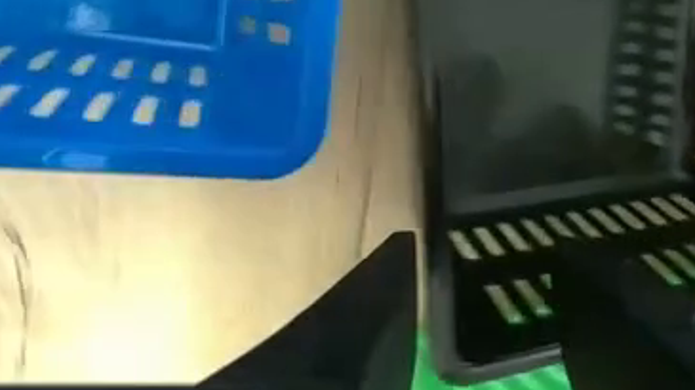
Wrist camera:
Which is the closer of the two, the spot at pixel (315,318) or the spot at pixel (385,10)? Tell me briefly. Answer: Going with the spot at pixel (315,318).
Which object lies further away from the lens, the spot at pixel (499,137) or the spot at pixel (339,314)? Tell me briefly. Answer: The spot at pixel (499,137).
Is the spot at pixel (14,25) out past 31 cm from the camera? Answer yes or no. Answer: No.
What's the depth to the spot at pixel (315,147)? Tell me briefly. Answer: 9 cm.
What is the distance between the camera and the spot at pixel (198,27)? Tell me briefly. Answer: Depth: 14 cm.
